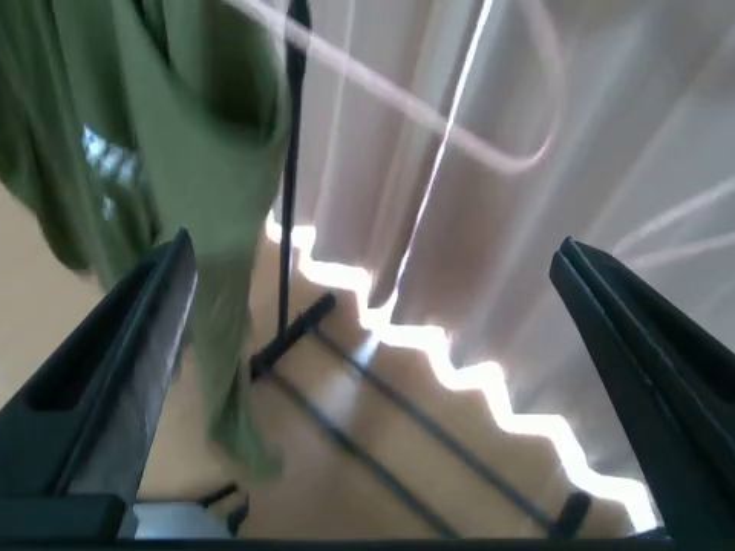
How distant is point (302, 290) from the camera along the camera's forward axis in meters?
1.361

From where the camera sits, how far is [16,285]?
4.213 feet

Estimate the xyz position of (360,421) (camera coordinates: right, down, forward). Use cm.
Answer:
(-1.7, 34.3, 117.6)

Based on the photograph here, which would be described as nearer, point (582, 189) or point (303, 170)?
point (582, 189)

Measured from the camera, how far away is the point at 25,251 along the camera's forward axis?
4.413 ft

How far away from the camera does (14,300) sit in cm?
125.8

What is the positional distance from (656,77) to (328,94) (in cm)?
57.4

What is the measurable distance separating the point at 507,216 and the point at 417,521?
0.662 m

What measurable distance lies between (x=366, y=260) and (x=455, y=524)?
631mm

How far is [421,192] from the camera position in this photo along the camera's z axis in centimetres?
100.8

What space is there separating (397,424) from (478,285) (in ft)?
1.247

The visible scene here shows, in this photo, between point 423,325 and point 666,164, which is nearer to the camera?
point 666,164

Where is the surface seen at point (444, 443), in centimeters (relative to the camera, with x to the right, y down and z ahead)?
(17.8, 38.8, 117.0)

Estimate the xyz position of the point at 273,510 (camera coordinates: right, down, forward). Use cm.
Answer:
(-20.0, 49.7, 104.6)

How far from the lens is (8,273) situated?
1.302m

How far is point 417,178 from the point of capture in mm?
990

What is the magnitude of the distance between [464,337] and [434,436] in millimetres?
249

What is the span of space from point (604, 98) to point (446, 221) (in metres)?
0.387

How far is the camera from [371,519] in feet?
3.472

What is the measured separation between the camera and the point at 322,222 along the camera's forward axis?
1.291m

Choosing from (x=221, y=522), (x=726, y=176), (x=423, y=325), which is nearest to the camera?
(x=726, y=176)

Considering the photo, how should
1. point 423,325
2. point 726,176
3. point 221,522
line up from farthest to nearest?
1. point 423,325
2. point 221,522
3. point 726,176

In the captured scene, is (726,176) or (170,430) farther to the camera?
(170,430)
